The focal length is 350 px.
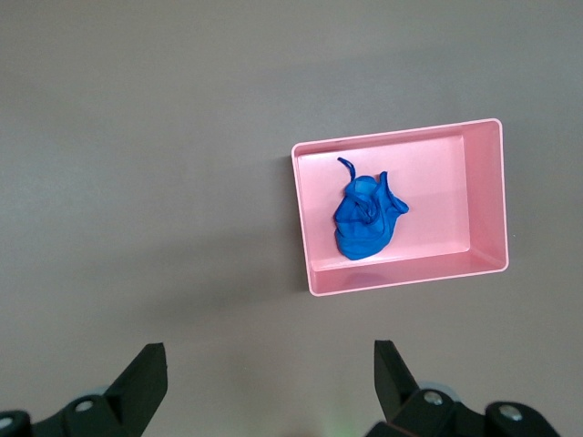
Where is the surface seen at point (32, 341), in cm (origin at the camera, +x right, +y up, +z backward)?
(-50.0, -23.3, -66.8)

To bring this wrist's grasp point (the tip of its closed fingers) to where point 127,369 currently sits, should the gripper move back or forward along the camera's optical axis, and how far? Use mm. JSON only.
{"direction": "back", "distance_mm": 37}

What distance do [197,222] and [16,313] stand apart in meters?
0.389

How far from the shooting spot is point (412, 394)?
11.2cm

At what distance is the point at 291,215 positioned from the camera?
0.637 metres

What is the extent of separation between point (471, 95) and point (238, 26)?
1.369 feet

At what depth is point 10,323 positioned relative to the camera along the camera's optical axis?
66.2 centimetres

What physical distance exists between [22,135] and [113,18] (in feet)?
0.848

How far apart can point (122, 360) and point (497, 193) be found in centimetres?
73.3

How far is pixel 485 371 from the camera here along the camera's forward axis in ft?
2.245

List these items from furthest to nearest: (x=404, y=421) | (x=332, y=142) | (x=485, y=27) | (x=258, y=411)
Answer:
(x=258, y=411) > (x=485, y=27) > (x=332, y=142) > (x=404, y=421)

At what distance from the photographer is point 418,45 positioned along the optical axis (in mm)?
596

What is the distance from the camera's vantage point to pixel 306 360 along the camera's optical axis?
0.678 metres

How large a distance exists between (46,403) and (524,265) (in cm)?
95.7

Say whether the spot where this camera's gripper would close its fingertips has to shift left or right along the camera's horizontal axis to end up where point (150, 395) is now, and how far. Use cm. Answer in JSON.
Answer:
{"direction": "left", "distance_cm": 4.4}

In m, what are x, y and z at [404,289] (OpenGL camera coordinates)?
(0.208, -0.131, -0.659)

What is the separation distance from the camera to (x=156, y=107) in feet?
1.995

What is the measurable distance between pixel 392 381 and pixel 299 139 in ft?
1.757

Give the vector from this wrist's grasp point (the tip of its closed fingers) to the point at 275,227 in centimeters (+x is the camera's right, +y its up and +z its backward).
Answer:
(-2.2, 4.7, -47.6)

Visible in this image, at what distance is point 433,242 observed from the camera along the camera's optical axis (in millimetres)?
647

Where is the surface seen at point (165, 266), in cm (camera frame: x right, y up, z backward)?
(-23.7, -8.6, -64.9)

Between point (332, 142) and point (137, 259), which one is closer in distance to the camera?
point (332, 142)

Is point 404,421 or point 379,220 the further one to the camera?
point 379,220

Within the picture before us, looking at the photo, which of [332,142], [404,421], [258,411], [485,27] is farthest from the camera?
[258,411]

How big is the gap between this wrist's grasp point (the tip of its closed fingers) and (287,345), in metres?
0.540

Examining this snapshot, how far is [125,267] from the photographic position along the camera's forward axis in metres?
0.648
